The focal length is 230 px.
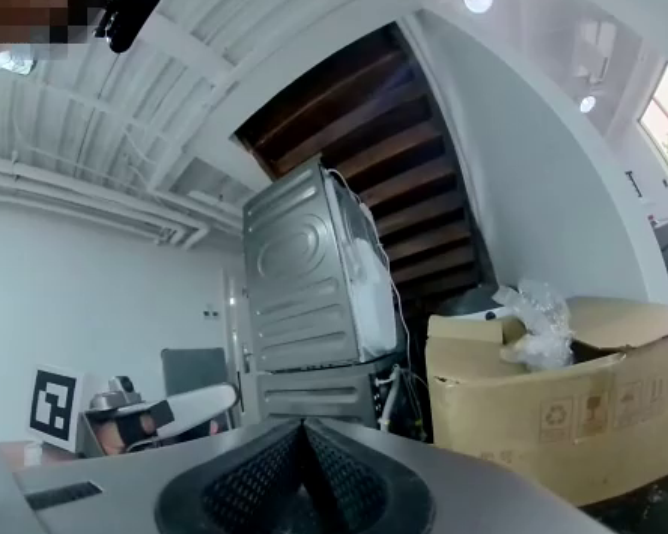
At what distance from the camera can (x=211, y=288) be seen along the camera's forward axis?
232.6 cm

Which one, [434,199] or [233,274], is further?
[233,274]

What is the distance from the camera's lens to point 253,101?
1213 millimetres

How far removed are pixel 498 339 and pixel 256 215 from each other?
111.0 cm

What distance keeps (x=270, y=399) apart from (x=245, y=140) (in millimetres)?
1682

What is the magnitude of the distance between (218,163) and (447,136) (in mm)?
1600

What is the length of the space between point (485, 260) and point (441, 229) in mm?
602

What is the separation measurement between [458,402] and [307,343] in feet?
1.81

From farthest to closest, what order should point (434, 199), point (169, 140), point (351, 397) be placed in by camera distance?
point (434, 199) > point (169, 140) > point (351, 397)

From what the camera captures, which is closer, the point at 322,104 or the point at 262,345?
the point at 262,345

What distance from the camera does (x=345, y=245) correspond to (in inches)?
32.76

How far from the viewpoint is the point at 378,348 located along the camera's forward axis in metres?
0.73

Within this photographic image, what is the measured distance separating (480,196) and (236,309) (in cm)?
270.8

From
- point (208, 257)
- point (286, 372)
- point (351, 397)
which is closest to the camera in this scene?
point (351, 397)

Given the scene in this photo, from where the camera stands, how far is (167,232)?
196.0cm

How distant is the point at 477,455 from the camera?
0.26 metres

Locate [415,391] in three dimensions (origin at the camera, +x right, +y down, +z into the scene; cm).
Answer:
(38.0, 54.7, 90.3)

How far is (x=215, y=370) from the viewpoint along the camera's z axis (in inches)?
71.82

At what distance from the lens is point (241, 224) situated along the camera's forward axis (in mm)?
2143

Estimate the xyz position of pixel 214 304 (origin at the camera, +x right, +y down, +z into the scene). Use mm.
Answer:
(-1312, 389, 2271)

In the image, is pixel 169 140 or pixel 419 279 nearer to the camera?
pixel 169 140

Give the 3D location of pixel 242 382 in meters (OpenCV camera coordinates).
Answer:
(-0.984, 1.246, 2.140)

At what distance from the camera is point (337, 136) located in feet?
4.87
